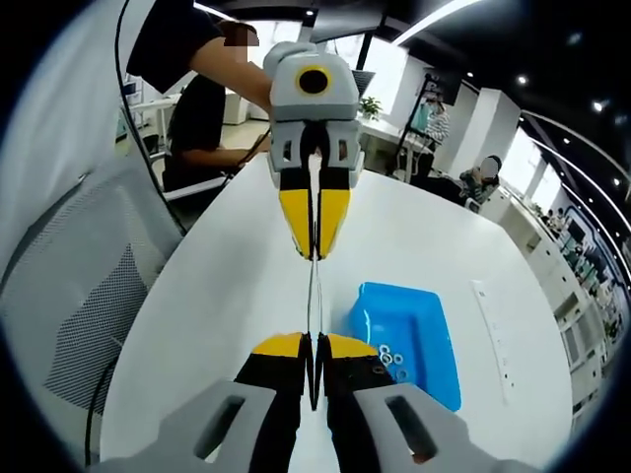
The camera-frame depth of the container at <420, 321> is 0.8 ft.
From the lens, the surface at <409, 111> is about 10.8 ft away.
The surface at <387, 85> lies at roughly 10.1 ft from the camera.
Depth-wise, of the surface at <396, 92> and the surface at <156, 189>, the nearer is the surface at <156, 189>.
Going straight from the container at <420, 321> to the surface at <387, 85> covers 14.5 ft.
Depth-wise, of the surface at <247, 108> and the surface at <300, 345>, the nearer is the surface at <300, 345>.
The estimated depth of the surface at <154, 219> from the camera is 0.8 ft.
